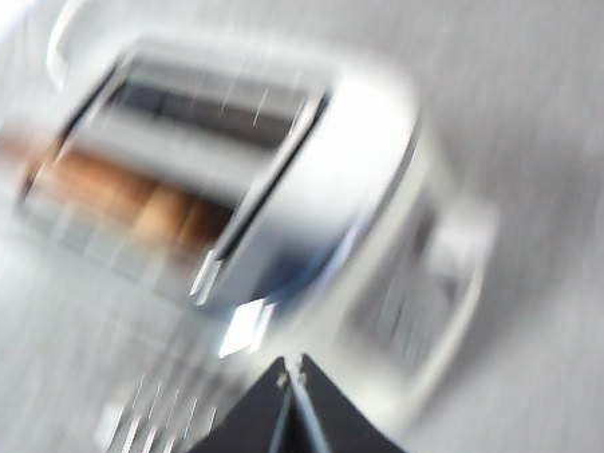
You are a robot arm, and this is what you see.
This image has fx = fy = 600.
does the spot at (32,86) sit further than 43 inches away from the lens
Nope
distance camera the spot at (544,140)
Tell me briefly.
Somewhere near 17.0 inches.
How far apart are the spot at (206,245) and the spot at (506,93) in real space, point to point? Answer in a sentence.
I'd say 11.9 inches.
